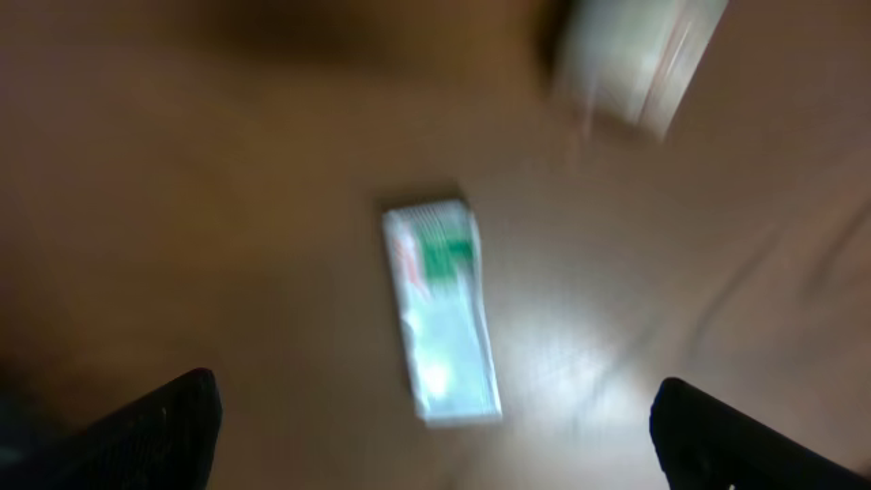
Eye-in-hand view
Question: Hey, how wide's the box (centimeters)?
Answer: Roughly 5.5 centimetres.

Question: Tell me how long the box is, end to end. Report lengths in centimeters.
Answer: Roughly 15.6 centimetres.

